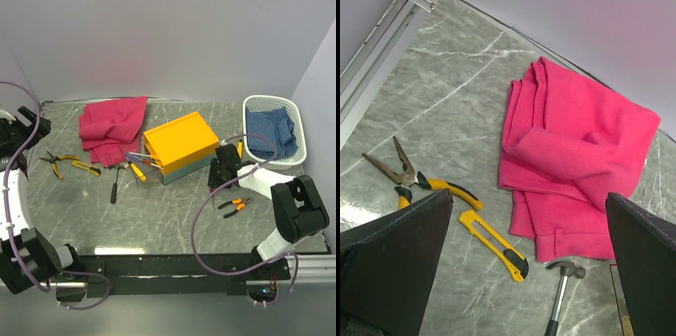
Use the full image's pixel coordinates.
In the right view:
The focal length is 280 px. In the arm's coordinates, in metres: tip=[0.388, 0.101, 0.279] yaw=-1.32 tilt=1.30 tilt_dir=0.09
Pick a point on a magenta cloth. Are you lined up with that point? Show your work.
Magenta cloth: pixel (577, 162)
Spot straight below the gripper: (433, 241)
Gap right in the picture ~ 0.171 m
Gap up in the picture ~ 0.115 m
Picture right, in the arm's axes = (cos(yaw), sin(yaw)) = (cos(-1.32), sin(-1.32)) = (0.248, -0.969)
Picture up, in the arm's axes = (-sin(yaw), cos(yaw)) = (0.969, 0.248)
Move = gap right * picture right + gap up * picture up = 0.171 * (0.248, -0.969) + 0.115 * (0.969, 0.248) = (0.154, -0.137) m
Target = tip + move = (0.388, 0.101) + (0.154, -0.137) = (0.542, -0.036) m
Distance to move = sqrt(0.154**2 + (-0.137)**2) = 0.206 m
Lined up (within 0.02 m)? 0.206 >= 0.02, so no
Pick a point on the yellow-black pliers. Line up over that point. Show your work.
Yellow-black pliers: pixel (418, 177)
Spot straight below the gripper: (433, 241)
Gap right in the picture ~ -0.032 m
Gap up in the picture ~ 0.076 m
Picture right, in the arm's axes = (cos(yaw), sin(yaw)) = (cos(-1.32), sin(-1.32)) = (0.248, -0.969)
Picture up, in the arm's axes = (-sin(yaw), cos(yaw)) = (0.969, 0.248)
Move = gap right * picture right + gap up * picture up = -0.032 * (0.248, -0.969) + 0.076 * (0.969, 0.248) = (0.066, 0.050) m
Target = tip + move = (0.388, 0.101) + (0.066, 0.050) = (0.454, 0.151) m
Distance to move = sqrt(0.066**2 + 0.050**2) = 0.083 m
Lined up before moving (within 0.02 m)? 0.083 >= 0.02, so no
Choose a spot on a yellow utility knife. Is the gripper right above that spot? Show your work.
Yellow utility knife: pixel (494, 242)
Spot straight below the gripper: (433, 241)
Gap right in the picture ~ 0.082 m
Gap up in the picture ~ 0.003 m
Picture right, in the arm's axes = (cos(yaw), sin(yaw)) = (cos(-1.32), sin(-1.32)) = (0.248, -0.969)
Picture up, in the arm's axes = (-sin(yaw), cos(yaw)) = (0.969, 0.248)
Move = gap right * picture right + gap up * picture up = 0.082 * (0.248, -0.969) + 0.003 * (0.969, 0.248) = (0.023, -0.079) m
Target = tip + move = (0.388, 0.101) + (0.023, -0.079) = (0.411, 0.022) m
Distance to move = sqrt(0.023**2 + (-0.079)**2) = 0.082 m
Lined up (within 0.02 m)? 0.082 >= 0.02, so no
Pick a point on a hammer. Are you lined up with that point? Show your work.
Hammer: pixel (563, 278)
Spot straight below the gripper: (433, 241)
Gap right in the picture ~ 0.196 m
Gap up in the picture ~ -0.043 m
Picture right, in the arm's axes = (cos(yaw), sin(yaw)) = (cos(-1.32), sin(-1.32)) = (0.248, -0.969)
Picture up, in the arm's axes = (-sin(yaw), cos(yaw)) = (0.969, 0.248)
Move = gap right * picture right + gap up * picture up = 0.196 * (0.248, -0.969) + (-0.043) * (0.969, 0.248) = (0.007, -0.201) m
Target = tip + move = (0.388, 0.101) + (0.007, -0.201) = (0.395, -0.100) m
Distance to move = sqrt(0.007**2 + (-0.201)**2) = 0.201 m
Lined up (within 0.02 m)? 0.201 >= 0.02, so no
